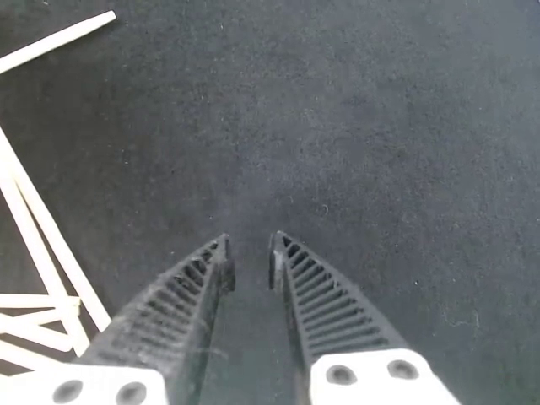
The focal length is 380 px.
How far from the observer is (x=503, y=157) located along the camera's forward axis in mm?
213

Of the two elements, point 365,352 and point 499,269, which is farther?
point 499,269

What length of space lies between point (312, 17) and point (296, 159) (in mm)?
85

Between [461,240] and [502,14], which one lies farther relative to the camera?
[502,14]

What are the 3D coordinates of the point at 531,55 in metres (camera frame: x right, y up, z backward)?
(0.162, 0.086, -0.232)

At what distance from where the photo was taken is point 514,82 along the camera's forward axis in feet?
0.739

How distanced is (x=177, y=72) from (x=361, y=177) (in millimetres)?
110

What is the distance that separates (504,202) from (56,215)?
0.740 feet

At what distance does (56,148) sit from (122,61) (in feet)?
0.180

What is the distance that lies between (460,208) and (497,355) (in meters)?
0.074

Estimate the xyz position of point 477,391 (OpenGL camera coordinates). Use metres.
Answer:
(0.101, -0.093, -0.182)

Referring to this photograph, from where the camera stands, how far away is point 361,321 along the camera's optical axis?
9.4 centimetres

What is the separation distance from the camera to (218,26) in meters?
0.208

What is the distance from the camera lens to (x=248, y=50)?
207mm

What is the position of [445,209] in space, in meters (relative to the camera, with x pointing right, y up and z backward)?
(0.095, -0.007, -0.202)

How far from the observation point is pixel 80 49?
0.637ft

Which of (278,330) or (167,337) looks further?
(278,330)

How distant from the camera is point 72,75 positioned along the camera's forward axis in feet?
0.626

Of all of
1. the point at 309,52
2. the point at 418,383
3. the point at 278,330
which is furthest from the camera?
the point at 309,52

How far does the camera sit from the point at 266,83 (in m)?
0.204

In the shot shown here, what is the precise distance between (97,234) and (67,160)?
3.8 cm

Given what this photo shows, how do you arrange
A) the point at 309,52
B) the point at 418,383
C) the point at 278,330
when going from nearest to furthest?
the point at 418,383 → the point at 278,330 → the point at 309,52

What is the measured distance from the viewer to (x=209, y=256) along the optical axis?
0.123 metres
